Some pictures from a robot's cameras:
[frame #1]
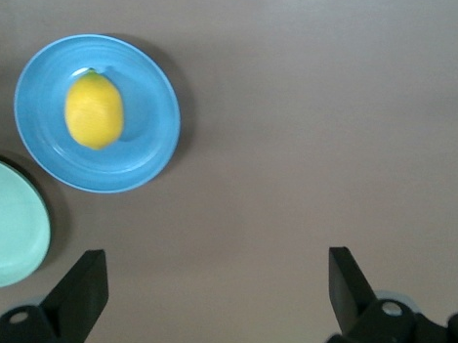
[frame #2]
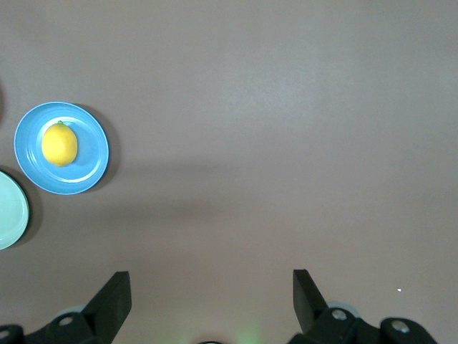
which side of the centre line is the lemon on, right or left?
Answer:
Left.
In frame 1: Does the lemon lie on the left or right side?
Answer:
Left.
